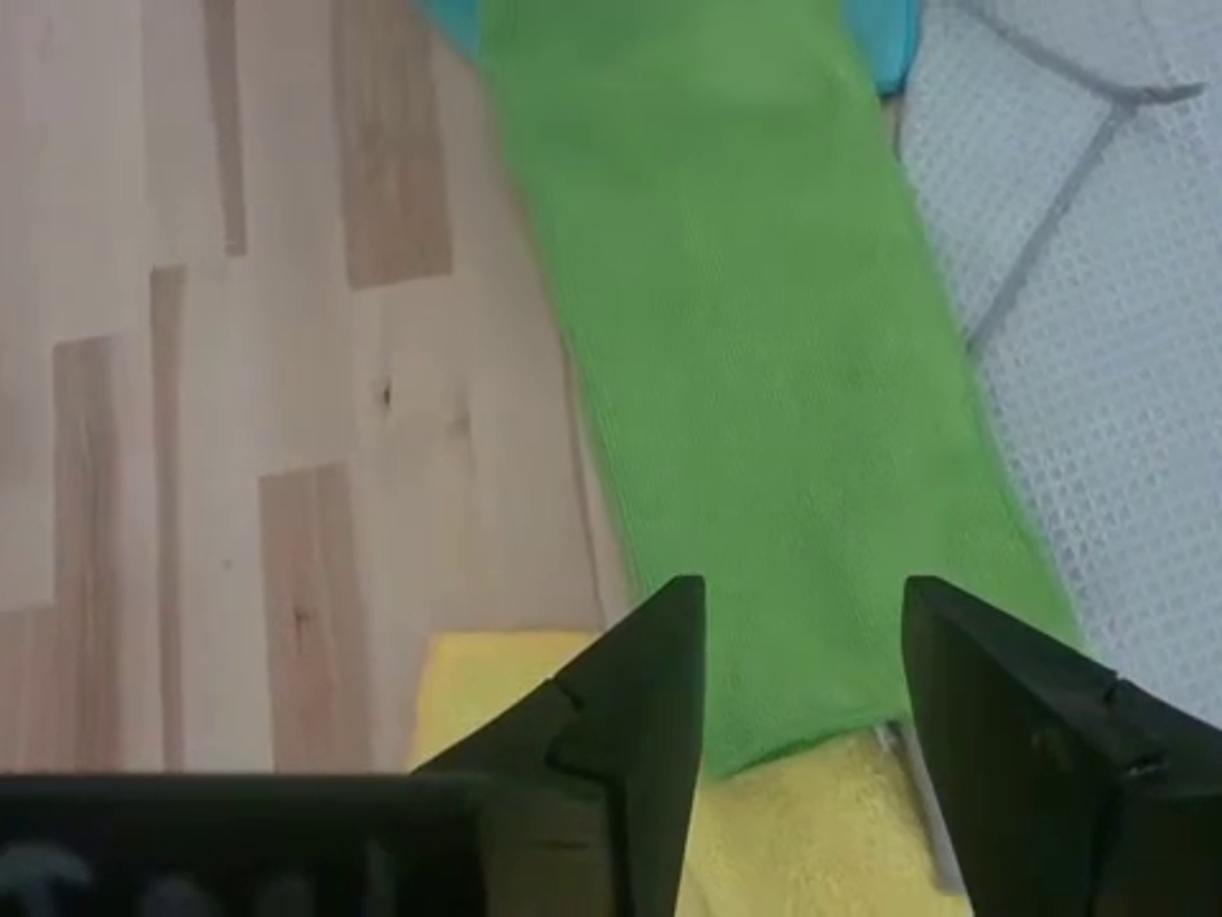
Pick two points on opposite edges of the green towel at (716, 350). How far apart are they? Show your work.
Physical size: about 14.1 cm
Edges: (585, 400), (933, 269)
Size in the image = sqrt((933 - 585)^2 + (400 - 269)^2) = 372 px
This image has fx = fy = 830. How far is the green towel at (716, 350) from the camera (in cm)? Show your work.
Distance from the camera = focal length * physical size / size in the image = 830 * 14.1 / 372 = 31.5 cm
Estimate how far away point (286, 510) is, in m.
0.332
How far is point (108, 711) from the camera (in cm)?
32.0
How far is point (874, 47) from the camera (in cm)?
34.3
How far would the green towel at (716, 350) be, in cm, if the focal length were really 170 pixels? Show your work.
Distance from the camera = focal length * physical size / size in the image = 170 * 14.1 / 372 = 6.4 cm
